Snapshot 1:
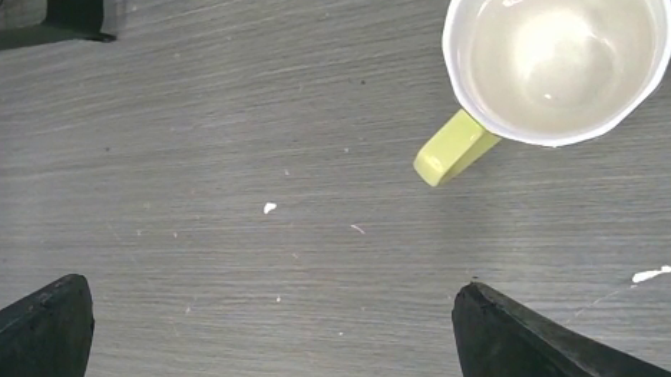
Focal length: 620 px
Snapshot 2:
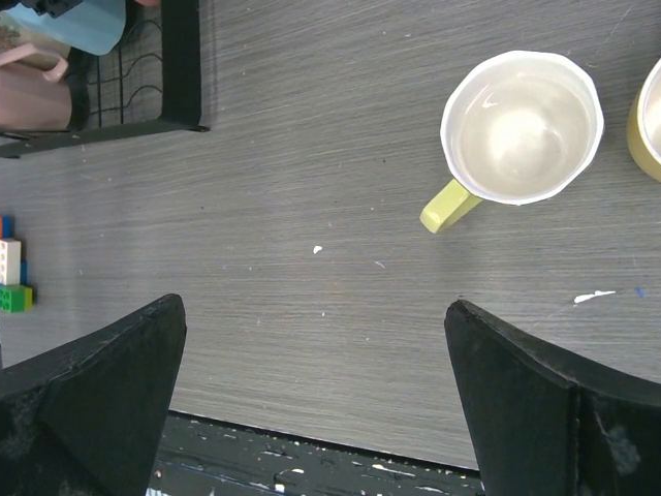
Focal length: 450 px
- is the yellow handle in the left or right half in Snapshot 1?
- right
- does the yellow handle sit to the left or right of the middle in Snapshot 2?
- right
